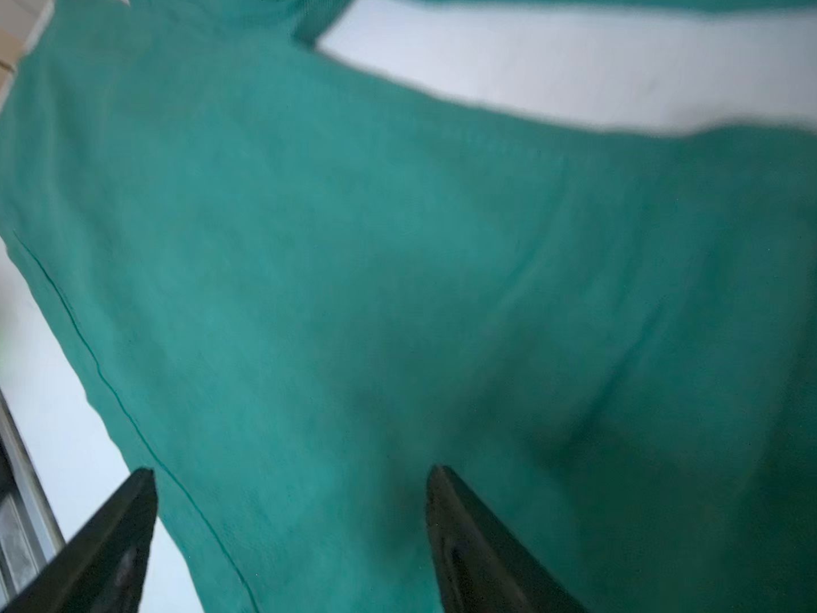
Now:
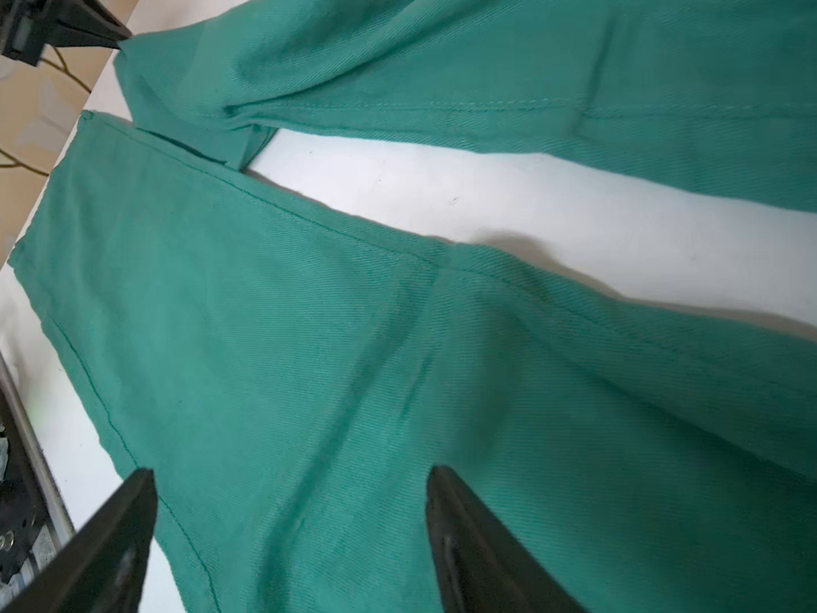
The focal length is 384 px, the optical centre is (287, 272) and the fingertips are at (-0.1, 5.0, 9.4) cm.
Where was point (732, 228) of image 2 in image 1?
out of view
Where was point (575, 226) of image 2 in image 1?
out of view
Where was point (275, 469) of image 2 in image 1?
[351, 455]
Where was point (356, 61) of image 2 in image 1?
out of view
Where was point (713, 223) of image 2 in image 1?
out of view
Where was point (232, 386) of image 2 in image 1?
[281, 337]
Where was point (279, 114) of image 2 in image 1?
out of view
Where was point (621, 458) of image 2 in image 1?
out of view
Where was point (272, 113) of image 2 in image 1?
out of view
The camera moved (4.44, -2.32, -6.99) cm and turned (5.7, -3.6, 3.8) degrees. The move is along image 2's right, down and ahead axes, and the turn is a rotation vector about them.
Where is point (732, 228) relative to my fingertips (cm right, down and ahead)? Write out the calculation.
Same point in image 1: out of view, so can't triangulate
Depth ~ 14.0 cm
Right of the camera = (x - centre x) * depth / focal length = (732 - 287) * 14.0 / 384 = 16.2 cm
Down from the camera = (y - centre y) * depth / focal length = (228 - 272) * 14.0 / 384 = -1.6 cm
Offset = (right, down, depth) - fingertips = (16.2, -1.6, 14.0) - (-0.1, 5.0, 9.4) = (16.3, -6.6, 4.6) cm
Would the fingertips close on that exact spot? no
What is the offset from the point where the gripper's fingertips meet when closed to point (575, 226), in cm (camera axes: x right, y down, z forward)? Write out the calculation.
Same point in image 1: out of view, so can't triangulate
Depth ~ 16.7 cm
Right of the camera = (x - centre x) * depth / focal length = (575 - 287) * 16.7 / 384 = 12.5 cm
Down from the camera = (y - centre y) * depth / focal length = (226 - 272) * 16.7 / 384 = -2.0 cm
Offset = (right, down, depth) - fingertips = (12.5, -2.0, 16.7) - (-0.1, 5.0, 9.4) = (12.6, -7.0, 7.3) cm
Would the fingertips close on that exact spot? no
